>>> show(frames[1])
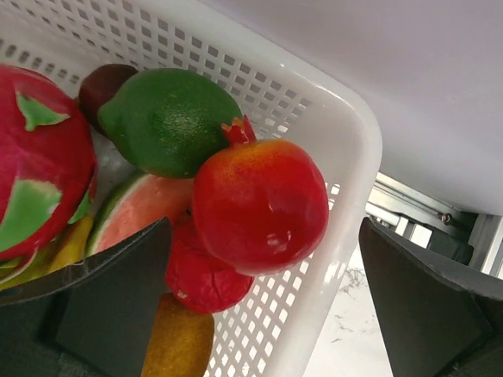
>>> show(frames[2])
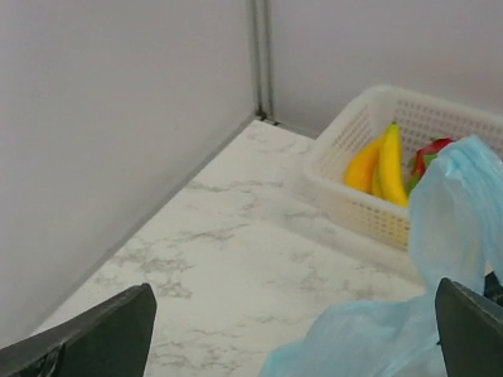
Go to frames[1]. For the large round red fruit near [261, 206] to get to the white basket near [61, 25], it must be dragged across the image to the left.
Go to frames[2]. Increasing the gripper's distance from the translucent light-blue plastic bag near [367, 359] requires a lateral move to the left.
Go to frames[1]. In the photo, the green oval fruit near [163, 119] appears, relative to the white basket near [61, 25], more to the right.
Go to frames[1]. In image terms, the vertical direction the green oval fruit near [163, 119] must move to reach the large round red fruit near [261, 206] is down.
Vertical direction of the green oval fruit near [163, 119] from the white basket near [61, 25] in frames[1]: down
